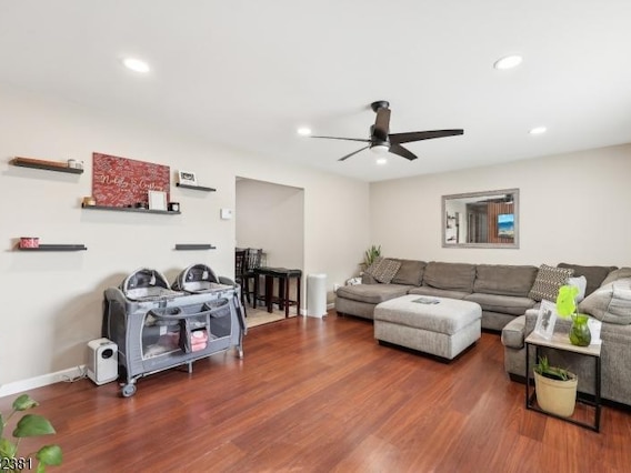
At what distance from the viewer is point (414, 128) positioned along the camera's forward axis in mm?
3394

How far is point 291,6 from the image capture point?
1707 millimetres

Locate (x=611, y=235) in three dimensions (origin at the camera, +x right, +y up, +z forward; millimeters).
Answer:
(3897, 7, 4018)

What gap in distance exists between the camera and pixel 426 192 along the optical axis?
5.80 meters

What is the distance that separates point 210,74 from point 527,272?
4.71m

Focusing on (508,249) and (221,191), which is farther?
(508,249)

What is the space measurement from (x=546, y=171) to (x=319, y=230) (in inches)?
140

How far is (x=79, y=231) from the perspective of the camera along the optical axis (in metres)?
3.05

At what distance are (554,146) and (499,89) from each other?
2197mm

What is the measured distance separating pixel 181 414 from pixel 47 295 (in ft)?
5.41

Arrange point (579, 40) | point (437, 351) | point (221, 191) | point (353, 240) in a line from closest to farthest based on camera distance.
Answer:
point (579, 40)
point (437, 351)
point (221, 191)
point (353, 240)

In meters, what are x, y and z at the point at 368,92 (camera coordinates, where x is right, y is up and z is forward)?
(0.44, 1.20, 2.63)

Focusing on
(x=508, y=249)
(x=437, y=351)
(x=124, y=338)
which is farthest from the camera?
(x=508, y=249)

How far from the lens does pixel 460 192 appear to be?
536cm

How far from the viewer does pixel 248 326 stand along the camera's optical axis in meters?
4.62

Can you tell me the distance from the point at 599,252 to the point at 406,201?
117 inches

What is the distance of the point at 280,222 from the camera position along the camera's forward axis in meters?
5.60

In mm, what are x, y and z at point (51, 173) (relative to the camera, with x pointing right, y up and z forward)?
(-2324, 554, 2915)

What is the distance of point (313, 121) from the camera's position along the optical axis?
3.29 meters

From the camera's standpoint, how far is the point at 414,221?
19.5 ft

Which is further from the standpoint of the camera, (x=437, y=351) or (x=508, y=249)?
(x=508, y=249)

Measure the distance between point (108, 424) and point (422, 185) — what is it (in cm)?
544

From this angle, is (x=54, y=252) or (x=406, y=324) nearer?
(x=54, y=252)
